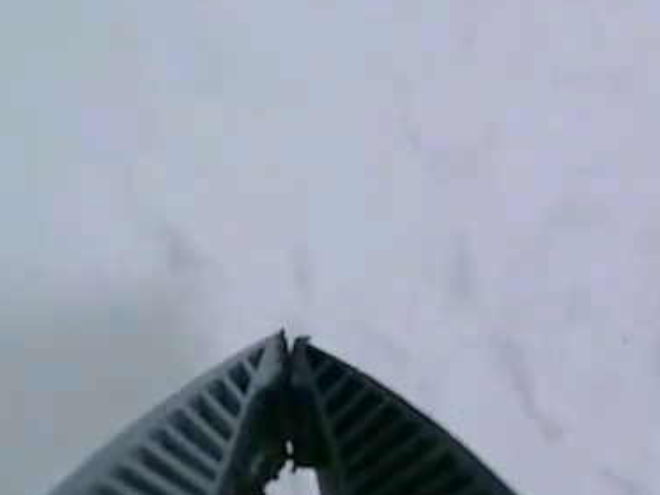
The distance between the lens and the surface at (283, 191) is 146 millimeters.
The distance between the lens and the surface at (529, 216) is 146 millimeters.
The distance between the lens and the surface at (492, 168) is 145 millimeters.
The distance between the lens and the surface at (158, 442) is 102 millimeters.
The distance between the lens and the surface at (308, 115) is 145 millimeters.
